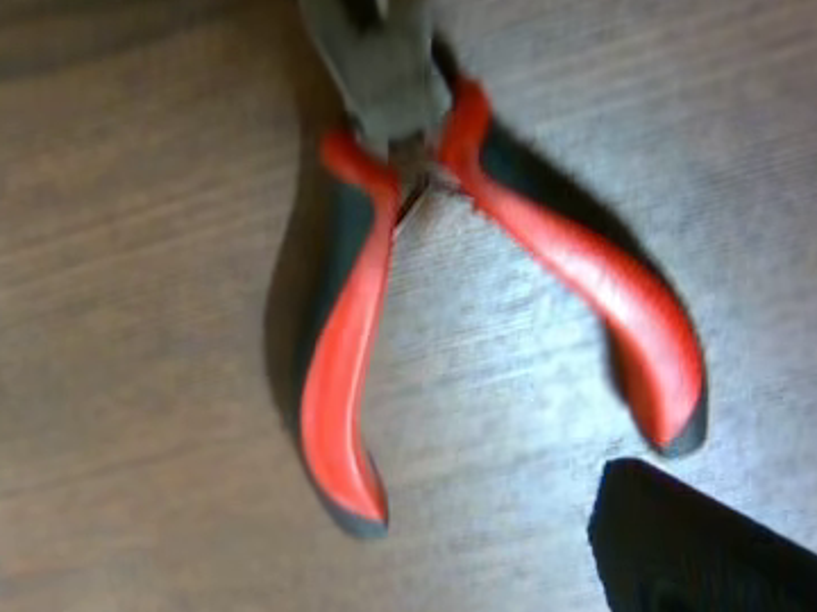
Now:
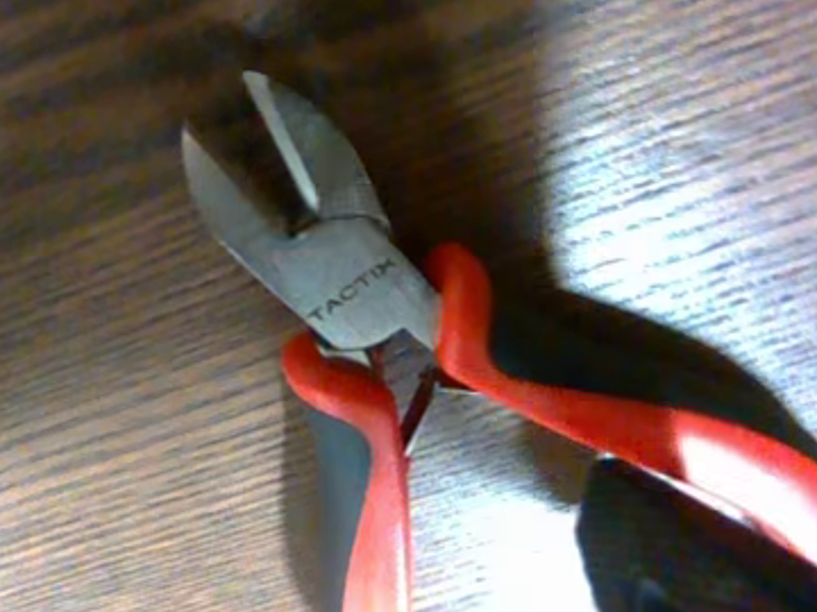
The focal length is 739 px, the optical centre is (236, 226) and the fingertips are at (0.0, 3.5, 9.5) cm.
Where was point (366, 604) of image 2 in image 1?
[333, 354]
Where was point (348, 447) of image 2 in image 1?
[357, 212]
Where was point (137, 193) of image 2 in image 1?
[215, 10]
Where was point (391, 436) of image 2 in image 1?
[391, 215]
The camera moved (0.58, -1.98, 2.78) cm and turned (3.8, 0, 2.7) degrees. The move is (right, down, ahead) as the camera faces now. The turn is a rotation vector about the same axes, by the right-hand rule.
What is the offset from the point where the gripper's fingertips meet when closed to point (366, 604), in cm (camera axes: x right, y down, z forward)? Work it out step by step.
In image 1: (333, 354)
Lens distortion: small
Corrected for the turn = (333, 354) rotated by (-3.8, 0, -2.7) degrees = (341, 400)
Shift in y = 400 − 604 = -204 px
Pixels from centre = 400 − 226 = 174 px
Depth = (focal length × move down − pixels from centre × move ahead) ÷ shift = (739 × (-1.98) − 174 × 2.78) ÷ (-204) = (-1463.22 − 483.72) ÷ (-204) = -1946.94 ÷ (-204) = 9.5 cm
Right of the camera = (x − centre x) × depth ÷ focal length = (366 − 236) × 9.5 ÷ 739 = 1.7 cm
Down from the camera = (y − centre y) × depth ÷ focal length = (604 − 226) × 9.5 ÷ 739 = 4.9 cm
Offset = (right, down, depth) − fingertips = (1.7, 4.9, 9.5) − (0.0, 3.5, 9.5) = (1.7, 1.4, 0.0) cm
Between the fingers? maybe
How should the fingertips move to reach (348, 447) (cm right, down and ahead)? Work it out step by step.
In image 1: (357, 212)
Lens distortion: small
Corrected for the turn = (357, 212) rotated by (-3.8, 0, -2.7) degrees = (357, 255)
Shift in y = 255 − 447 = -192 px
Pixels from centre = 255 − 226 = 29 px
Depth = (focal length × move down − pixels from centre × move ahead) ÷ shift = (739 × (-1.98) − 29 × 2.78) ÷ (-192) = (-1463.22 − 80.62) ÷ (-192) = -1543.84 ÷ (-192) = 8.0 cm
Right of the camera = (x − centre x) × depth ÷ focal length = (348 − 236) × 8.0 ÷ 739 = 1.2 cm
Down from the camera = (y − centre y) × depth ÷ focal length = (447 − 226) × 8.0 ÷ 739 = 2.4 cm
Offset = (right, down, depth) − fingertips = (1.2, 2.4, 8.0) − (0.0, 3.5, 9.5) = (1.2, -1.1, -1.5) cm
Between the fingers? maybe
